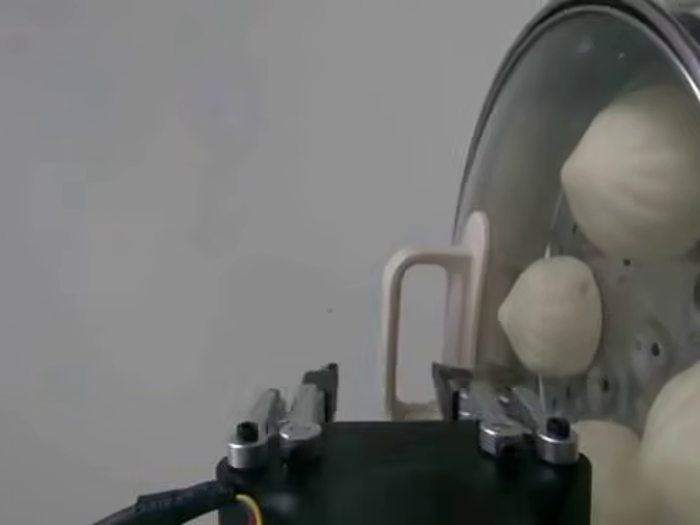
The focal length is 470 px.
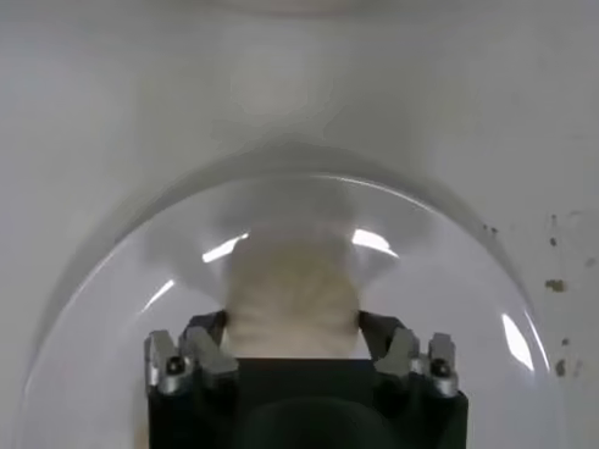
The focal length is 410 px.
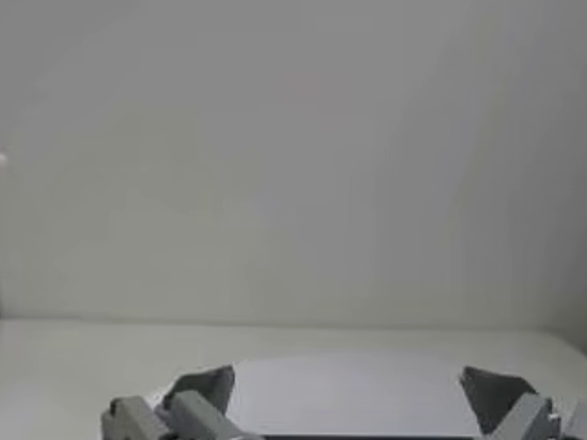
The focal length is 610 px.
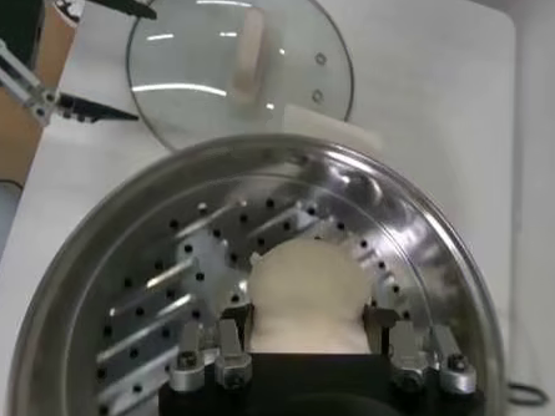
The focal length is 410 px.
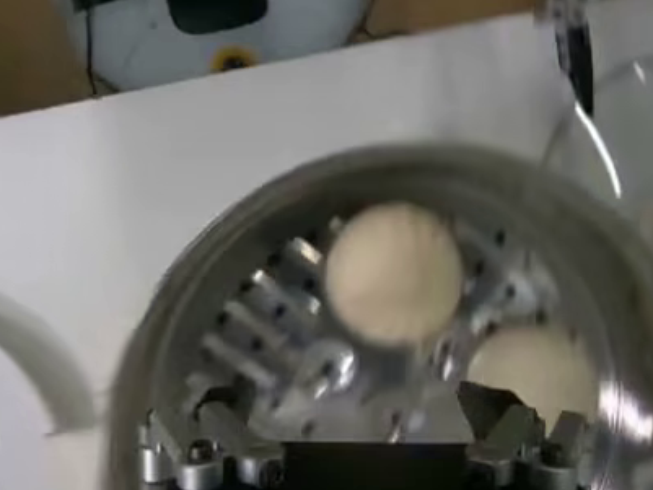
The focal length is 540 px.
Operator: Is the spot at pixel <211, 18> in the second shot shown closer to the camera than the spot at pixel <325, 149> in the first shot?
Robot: yep
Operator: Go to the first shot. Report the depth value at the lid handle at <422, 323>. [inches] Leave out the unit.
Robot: 22.7
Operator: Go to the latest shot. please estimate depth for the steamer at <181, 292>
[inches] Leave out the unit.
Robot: 10.8
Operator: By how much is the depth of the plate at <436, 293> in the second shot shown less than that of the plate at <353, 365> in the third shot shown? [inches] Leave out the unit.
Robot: 9.4
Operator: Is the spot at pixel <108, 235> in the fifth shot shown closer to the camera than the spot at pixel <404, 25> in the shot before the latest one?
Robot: yep
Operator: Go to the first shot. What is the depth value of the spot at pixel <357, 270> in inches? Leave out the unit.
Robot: 22.2
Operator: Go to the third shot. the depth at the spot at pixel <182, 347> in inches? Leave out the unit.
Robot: 23.6
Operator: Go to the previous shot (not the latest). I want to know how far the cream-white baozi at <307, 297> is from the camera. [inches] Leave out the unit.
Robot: 9.0
